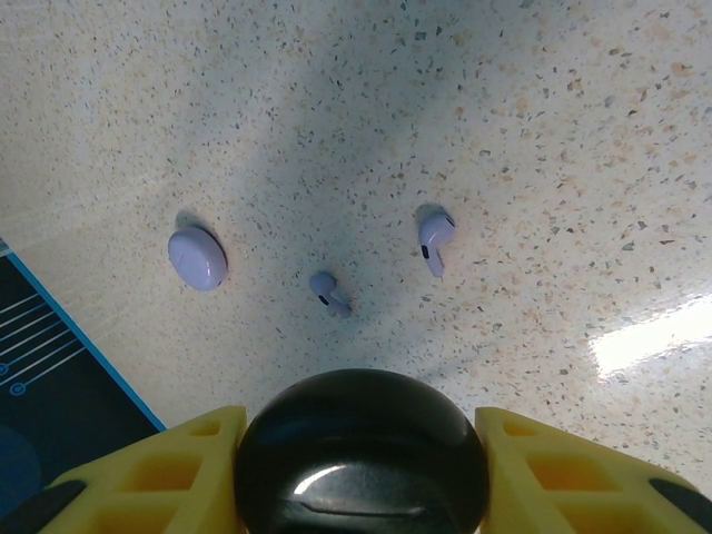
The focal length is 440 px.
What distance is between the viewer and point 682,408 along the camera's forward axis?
0.18 m

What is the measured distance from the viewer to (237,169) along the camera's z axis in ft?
0.87

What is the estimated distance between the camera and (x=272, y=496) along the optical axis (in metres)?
0.07

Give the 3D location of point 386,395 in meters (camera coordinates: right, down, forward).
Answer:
(0.005, 0.023, 0.079)

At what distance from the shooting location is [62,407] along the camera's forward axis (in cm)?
62.0

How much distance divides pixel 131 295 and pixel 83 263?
8.3 centimetres

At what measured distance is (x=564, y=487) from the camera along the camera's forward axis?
0.215 ft

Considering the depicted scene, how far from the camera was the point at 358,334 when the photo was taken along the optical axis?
0.28 metres

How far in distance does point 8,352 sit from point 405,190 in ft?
2.24

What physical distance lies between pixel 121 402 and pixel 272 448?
704 millimetres

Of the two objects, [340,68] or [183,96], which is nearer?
[340,68]

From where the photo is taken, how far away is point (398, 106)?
0.19m

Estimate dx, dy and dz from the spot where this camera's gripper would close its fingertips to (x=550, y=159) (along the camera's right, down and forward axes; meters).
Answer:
(0.072, -0.077, 0.071)

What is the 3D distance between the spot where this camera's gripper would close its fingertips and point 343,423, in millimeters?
20

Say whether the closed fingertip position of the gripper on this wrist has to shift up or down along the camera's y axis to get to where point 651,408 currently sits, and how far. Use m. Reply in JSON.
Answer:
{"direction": "down", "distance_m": 0.026}

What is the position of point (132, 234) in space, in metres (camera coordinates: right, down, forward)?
(-0.198, -0.033, 0.382)

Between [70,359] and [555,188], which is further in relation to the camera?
[70,359]

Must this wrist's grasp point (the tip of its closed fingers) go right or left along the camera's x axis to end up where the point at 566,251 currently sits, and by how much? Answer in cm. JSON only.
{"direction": "right", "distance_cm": 8.4}

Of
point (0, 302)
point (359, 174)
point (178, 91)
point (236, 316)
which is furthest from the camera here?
point (0, 302)

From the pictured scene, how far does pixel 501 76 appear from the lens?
6.29 inches

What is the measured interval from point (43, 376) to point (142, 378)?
191 millimetres

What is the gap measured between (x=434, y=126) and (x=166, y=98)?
0.18 m

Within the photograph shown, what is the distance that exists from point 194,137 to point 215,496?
25.6cm

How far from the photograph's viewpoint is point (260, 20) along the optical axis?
8.07 inches

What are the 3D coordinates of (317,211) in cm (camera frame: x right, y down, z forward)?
(-2.2, -3.3, 24.4)

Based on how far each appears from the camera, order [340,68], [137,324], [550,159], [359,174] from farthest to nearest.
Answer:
[137,324] → [359,174] → [340,68] → [550,159]

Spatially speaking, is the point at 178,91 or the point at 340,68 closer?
the point at 340,68
